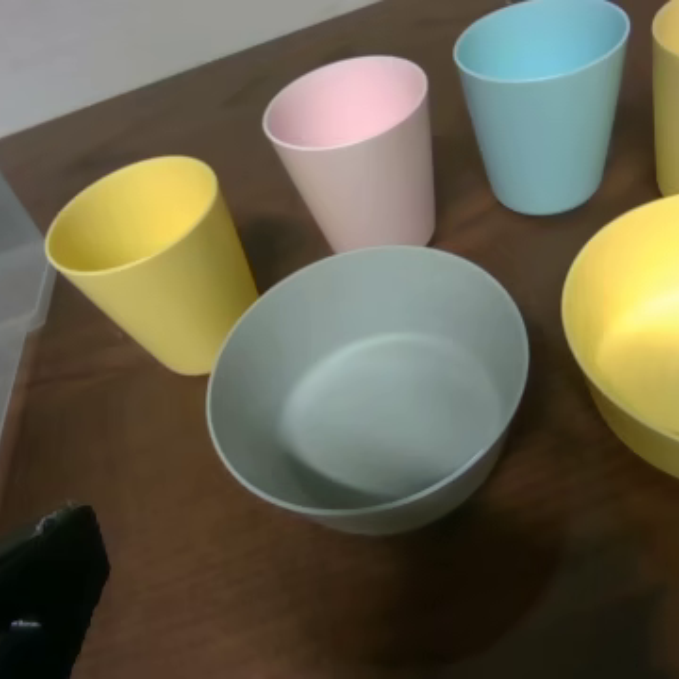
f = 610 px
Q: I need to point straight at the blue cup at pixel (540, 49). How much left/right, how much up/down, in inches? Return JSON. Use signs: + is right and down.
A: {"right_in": 2.9, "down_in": -3.0}
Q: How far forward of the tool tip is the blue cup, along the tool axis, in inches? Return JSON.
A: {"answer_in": 10.3}
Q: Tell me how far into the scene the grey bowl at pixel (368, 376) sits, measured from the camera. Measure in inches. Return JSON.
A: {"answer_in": 10.8}
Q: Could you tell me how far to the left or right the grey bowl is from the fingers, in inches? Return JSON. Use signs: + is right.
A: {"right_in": -0.4}
